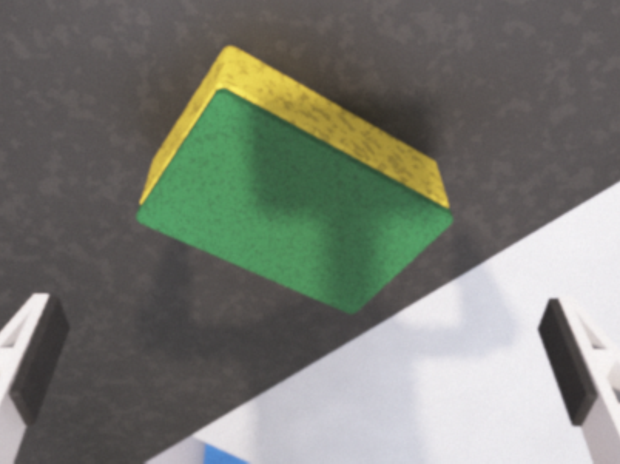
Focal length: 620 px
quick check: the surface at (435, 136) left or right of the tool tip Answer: right
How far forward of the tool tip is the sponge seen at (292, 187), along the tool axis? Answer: 81 millimeters
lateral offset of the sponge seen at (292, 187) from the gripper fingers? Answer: 4 millimeters left
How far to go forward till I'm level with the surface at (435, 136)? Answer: 117 millimeters
